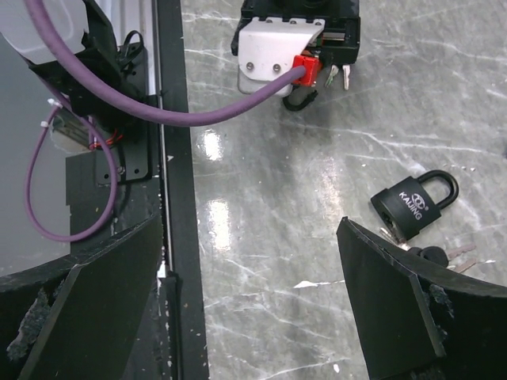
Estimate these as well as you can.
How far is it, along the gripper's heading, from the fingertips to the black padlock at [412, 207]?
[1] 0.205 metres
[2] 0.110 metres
2
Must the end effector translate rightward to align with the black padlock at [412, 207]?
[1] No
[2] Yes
2
